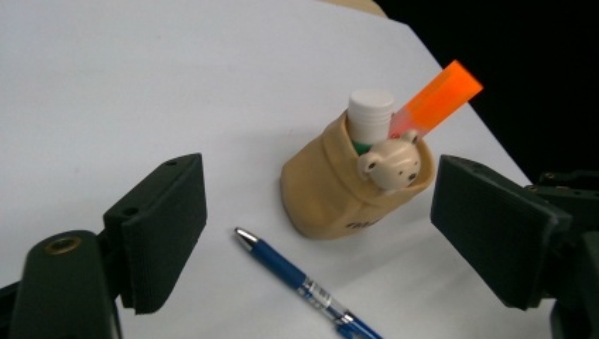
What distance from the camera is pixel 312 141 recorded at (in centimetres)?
20.6

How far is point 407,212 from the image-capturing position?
0.959 ft

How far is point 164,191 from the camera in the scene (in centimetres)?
7.7

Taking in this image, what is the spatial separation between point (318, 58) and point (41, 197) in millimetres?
291

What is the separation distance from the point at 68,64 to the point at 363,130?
198mm

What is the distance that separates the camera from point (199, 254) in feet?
0.591

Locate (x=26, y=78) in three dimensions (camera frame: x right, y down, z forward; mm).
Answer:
(-165, -55, 184)

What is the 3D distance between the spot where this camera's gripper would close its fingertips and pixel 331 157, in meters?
0.073

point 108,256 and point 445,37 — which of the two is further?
point 445,37

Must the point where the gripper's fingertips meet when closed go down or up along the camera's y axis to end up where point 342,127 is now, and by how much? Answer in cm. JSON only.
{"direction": "up", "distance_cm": 2.6}

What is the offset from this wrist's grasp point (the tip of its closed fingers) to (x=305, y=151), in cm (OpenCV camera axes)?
(-0.6, -1.4, 9.7)

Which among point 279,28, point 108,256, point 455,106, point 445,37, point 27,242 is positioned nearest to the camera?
point 108,256

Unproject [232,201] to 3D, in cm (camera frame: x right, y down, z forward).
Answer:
(-4.6, 2.2, 20.9)

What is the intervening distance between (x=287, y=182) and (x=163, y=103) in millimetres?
107

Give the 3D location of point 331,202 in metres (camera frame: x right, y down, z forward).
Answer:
(0.020, 0.021, 0.192)

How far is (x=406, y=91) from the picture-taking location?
42.7 centimetres

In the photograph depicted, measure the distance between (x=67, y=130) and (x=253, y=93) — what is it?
14.2cm

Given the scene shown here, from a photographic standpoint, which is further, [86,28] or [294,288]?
[86,28]

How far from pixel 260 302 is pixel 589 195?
0.732ft

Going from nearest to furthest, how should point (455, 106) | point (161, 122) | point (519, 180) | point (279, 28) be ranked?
point (455, 106), point (161, 122), point (279, 28), point (519, 180)

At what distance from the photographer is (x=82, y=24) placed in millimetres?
224

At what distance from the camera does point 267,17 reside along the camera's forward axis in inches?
13.78

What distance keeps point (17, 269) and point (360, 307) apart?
0.193m

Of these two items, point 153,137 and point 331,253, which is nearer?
point 153,137

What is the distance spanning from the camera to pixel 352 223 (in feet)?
0.669

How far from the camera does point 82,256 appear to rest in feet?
0.202

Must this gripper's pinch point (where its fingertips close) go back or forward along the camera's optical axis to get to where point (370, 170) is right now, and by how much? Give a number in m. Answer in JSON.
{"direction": "forward", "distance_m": 0.043}
